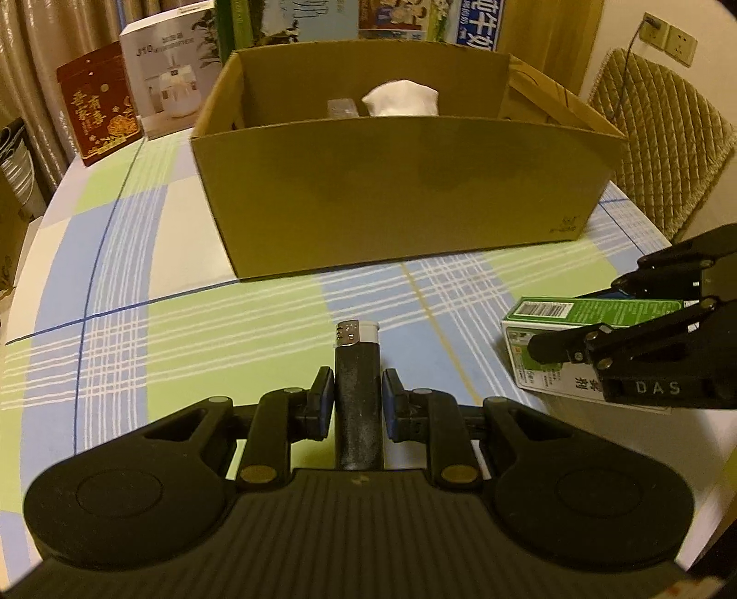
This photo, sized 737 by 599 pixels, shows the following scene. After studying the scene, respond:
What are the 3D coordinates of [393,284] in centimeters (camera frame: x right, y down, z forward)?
(2.6, -0.6, 27.5)

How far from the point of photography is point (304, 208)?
220 millimetres

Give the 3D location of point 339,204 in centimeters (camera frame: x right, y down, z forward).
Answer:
(-1.4, -5.8, 22.4)

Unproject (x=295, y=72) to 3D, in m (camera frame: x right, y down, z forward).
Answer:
(-0.072, -0.242, 0.319)

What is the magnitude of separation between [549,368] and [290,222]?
7.65 inches

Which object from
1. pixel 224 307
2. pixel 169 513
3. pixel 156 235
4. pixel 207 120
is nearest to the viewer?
pixel 169 513

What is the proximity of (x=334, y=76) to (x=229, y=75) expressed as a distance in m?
0.13

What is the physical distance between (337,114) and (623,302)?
31.5 centimetres

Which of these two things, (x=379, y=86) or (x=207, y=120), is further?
(x=379, y=86)

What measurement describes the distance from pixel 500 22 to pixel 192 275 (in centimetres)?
65.7

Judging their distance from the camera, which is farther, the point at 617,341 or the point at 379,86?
the point at 379,86

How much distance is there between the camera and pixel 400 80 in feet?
1.14

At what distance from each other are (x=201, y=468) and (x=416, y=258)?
0.26 m

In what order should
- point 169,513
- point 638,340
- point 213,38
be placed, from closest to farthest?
point 169,513, point 638,340, point 213,38

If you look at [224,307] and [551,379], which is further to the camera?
[224,307]

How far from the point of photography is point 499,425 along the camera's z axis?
0.08 metres

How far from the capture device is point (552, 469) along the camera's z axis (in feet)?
0.18

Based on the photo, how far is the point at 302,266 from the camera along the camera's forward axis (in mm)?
268

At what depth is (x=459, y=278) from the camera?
281mm

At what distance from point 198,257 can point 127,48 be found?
33.7cm

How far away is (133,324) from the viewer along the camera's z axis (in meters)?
0.24

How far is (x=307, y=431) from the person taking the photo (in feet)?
0.33

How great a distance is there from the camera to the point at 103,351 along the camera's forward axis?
22.1 centimetres
